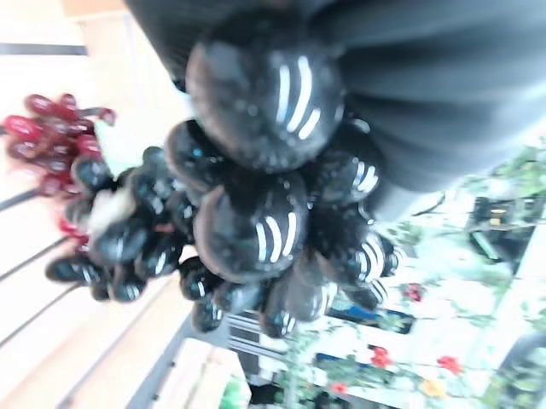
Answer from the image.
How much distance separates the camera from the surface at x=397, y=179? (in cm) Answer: 7.6 cm
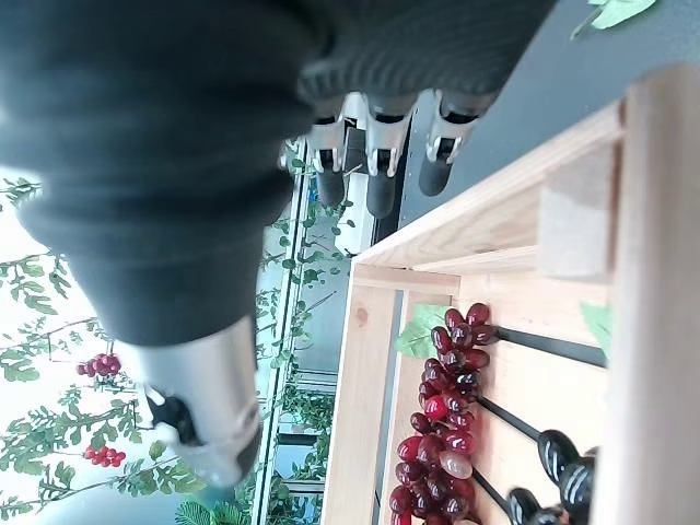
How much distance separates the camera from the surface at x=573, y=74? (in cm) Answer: 27.2 cm
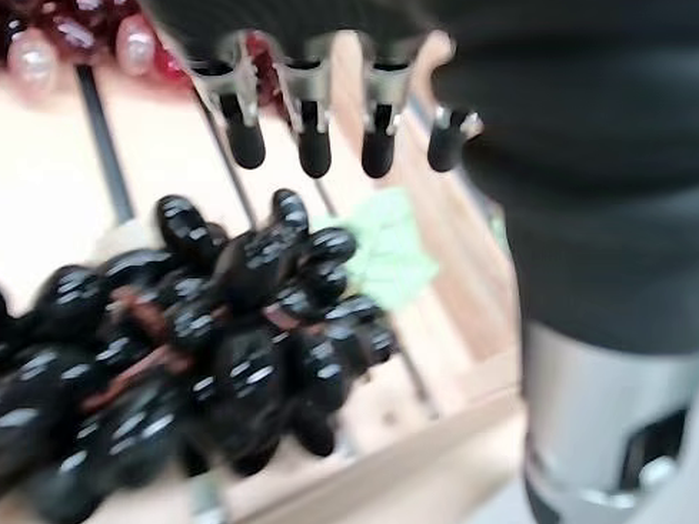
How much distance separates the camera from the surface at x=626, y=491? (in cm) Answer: 8.0 cm
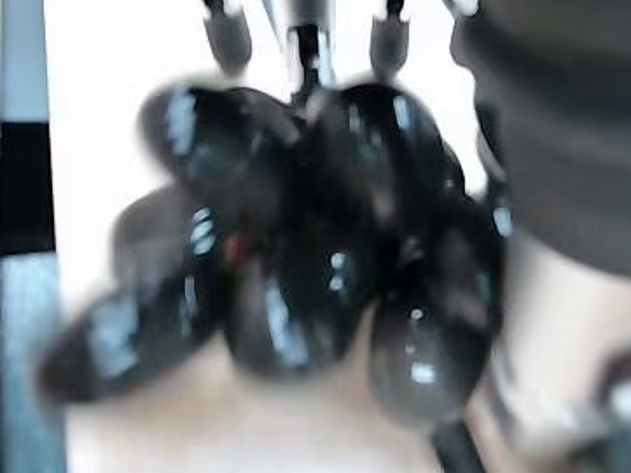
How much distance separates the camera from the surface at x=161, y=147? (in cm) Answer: 10.7 cm
